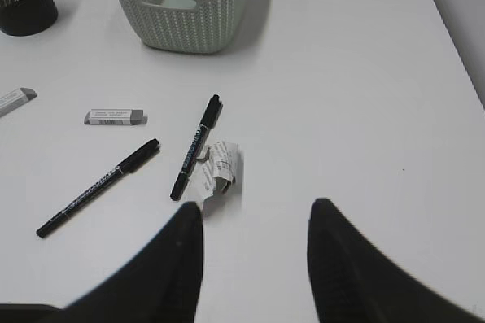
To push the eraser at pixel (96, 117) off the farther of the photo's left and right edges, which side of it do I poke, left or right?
left
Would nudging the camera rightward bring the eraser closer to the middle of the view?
no
